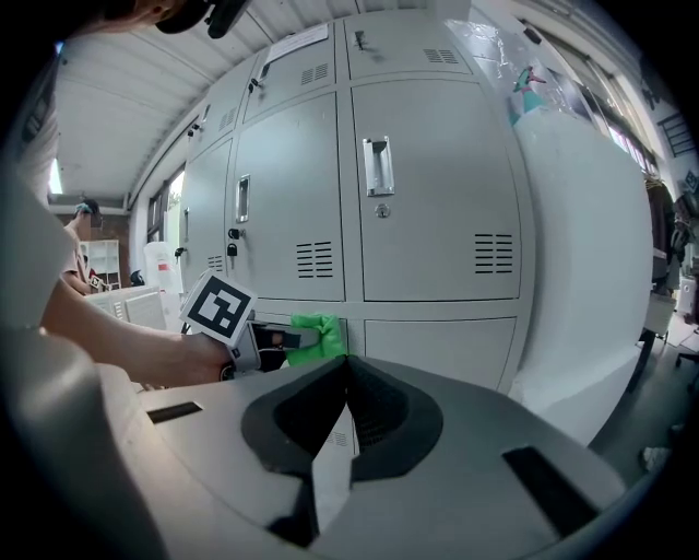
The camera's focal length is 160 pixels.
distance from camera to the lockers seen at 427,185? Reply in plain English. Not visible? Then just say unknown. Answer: It's 22.0 cm away.
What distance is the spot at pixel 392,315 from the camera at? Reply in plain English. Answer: 25.6 cm from the camera.
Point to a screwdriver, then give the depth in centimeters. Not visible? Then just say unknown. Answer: unknown
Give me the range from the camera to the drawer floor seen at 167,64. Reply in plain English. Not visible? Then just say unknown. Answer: unknown
